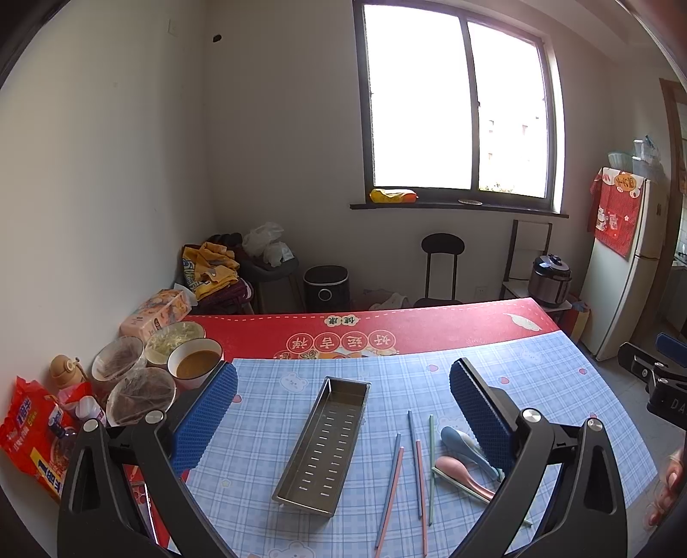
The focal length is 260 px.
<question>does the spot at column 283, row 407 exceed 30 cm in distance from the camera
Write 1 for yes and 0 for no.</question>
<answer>1</answer>
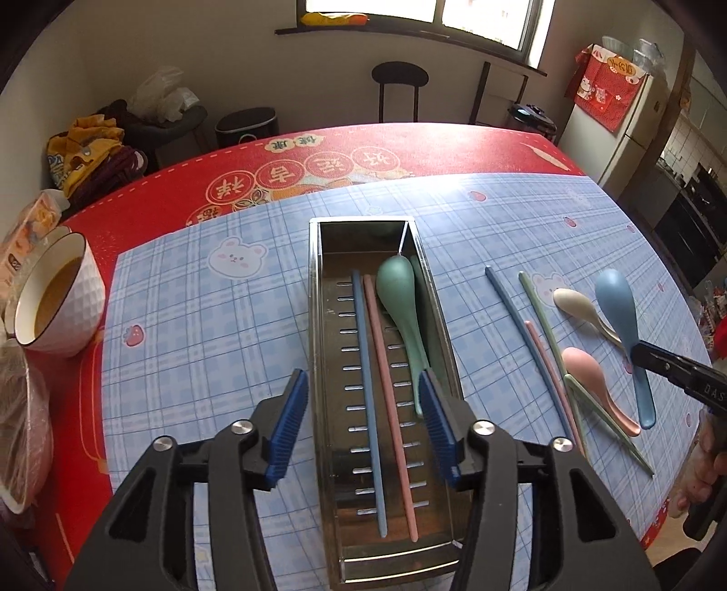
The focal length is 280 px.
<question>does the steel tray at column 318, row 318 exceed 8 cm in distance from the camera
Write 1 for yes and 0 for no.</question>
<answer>1</answer>
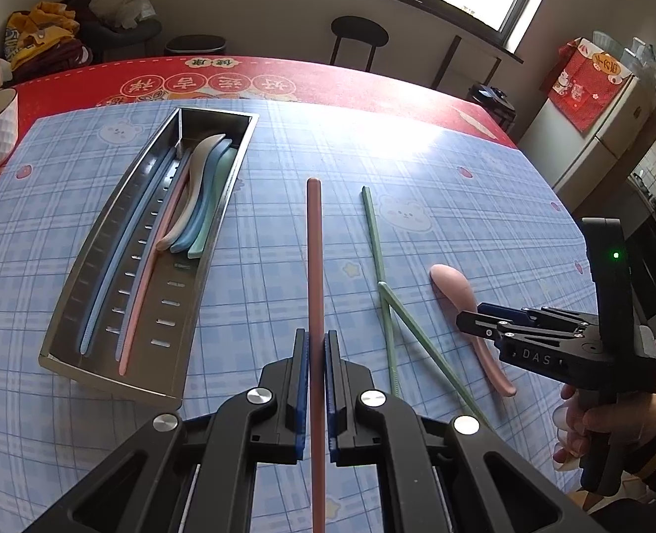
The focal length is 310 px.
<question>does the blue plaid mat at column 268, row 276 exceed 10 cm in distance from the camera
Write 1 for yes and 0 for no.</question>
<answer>1</answer>
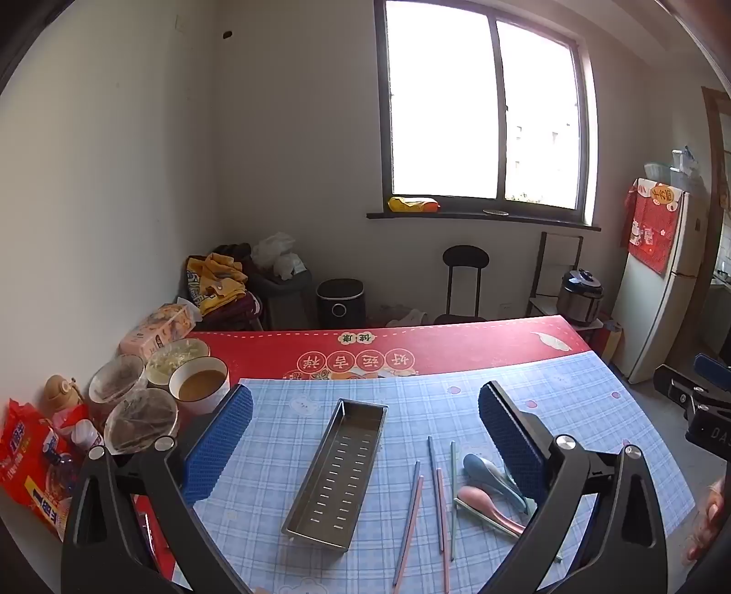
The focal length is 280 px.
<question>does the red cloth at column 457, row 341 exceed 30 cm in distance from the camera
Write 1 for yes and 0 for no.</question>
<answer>1</answer>
